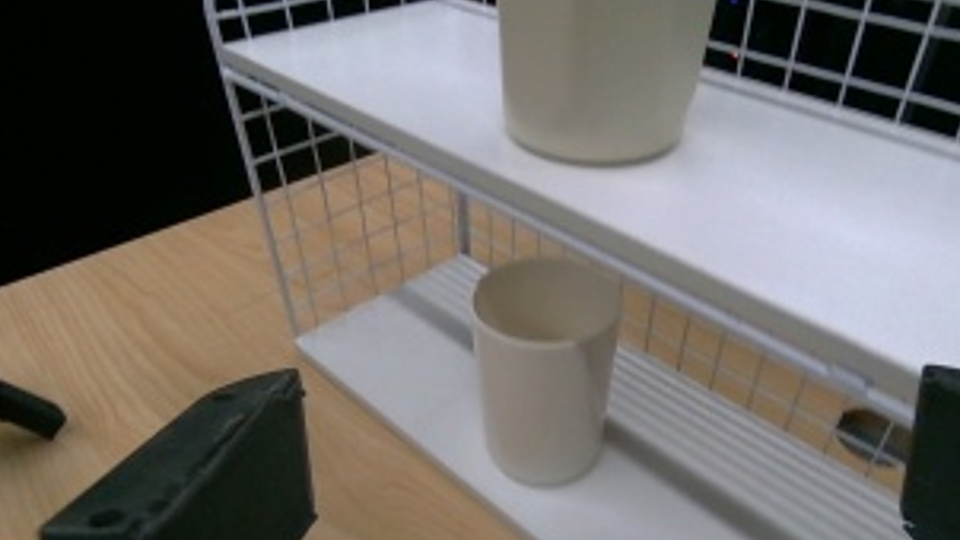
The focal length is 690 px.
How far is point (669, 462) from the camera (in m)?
0.381
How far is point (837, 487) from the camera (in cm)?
36.9
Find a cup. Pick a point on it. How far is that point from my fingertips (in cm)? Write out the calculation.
Where the fingertips would meet: pixel (600, 386), depth ≈ 11.2 cm
Cup: pixel (545, 373), depth ≈ 30.7 cm
Ahead = object depth − fingertip depth = 30.7 − 11.2 = 19.5 cm
Right of the fingertips ≈ -0.9 cm
Down from the fingertips ≈ 0.6 cm
Total distance = √(ahead² + right² + down²) = √(19.5² + (-0.9)² + 0.6²) = 19.5 cm
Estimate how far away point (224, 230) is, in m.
0.579
